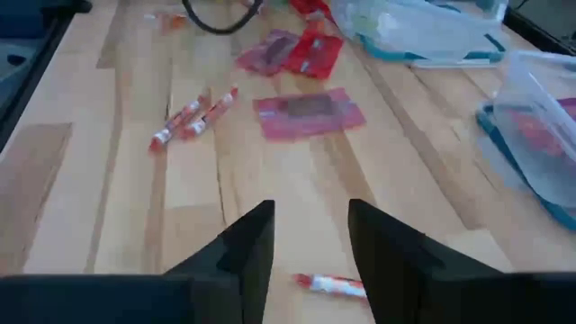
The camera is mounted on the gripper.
Operator: does the spot at (130, 247) exceed 20 inches in distance from the camera
[a] Yes
[b] No
Robot: b
Operator: Along the viewing direction, how far away is the spot at (27, 107)?
[a] 8.0 inches
[b] 11.4 inches
Robot: b
Operator: distance from camera to the small roll located at (328, 285)?
[a] 7.9 inches
[b] 14.8 inches
Robot: a
Operator: Is the spot at (363, 167) more distant from the camera than 5.5 inches?
[a] Yes
[b] No
Robot: a
Operator: Depth to the spot at (395, 152), please.
[a] 11.7 inches
[b] 8.3 inches
[c] 16.5 inches
Robot: a
Operator: The small roll located at (328, 285) is how far from the spot at (289, 304)?
[a] 2.1 inches
[b] 1.2 inches
Robot: b
Operator: I need to know which is nearer the camera, the spot at (23, 163) or the spot at (289, 304).
[a] the spot at (23, 163)
[b] the spot at (289, 304)
Robot: b
Operator: Checking: how far is the spot at (550, 157) from my camera right now?
[a] 6.5 inches
[b] 10.3 inches
[c] 4.1 inches
Robot: b
